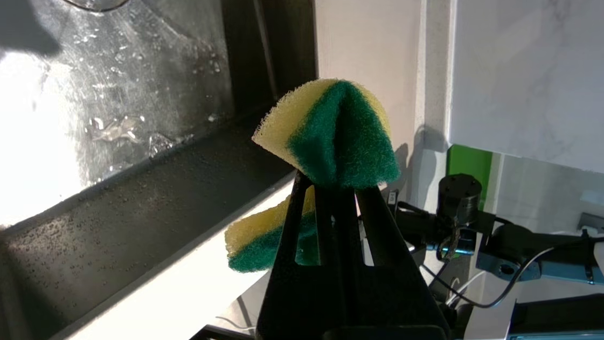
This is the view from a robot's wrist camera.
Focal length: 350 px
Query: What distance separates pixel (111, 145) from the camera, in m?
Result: 0.476
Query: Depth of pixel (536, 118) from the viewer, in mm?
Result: 547
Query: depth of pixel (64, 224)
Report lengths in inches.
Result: 16.8
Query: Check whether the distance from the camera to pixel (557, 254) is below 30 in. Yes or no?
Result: yes
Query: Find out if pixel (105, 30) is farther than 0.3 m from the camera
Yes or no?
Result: yes
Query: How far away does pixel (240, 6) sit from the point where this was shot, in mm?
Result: 570
